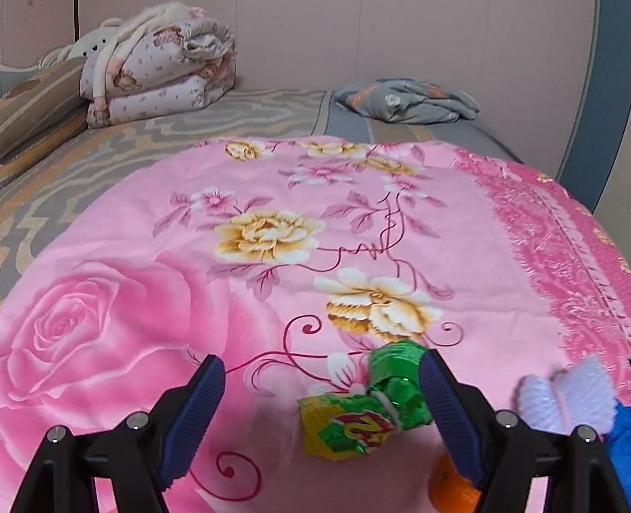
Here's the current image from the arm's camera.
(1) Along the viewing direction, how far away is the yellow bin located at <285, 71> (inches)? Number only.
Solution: not found
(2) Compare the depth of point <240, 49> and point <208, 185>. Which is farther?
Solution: point <240, 49>
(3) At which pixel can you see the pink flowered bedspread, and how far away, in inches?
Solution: <130, 317>, 8.3 inches
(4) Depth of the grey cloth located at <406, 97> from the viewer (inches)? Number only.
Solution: 33.5
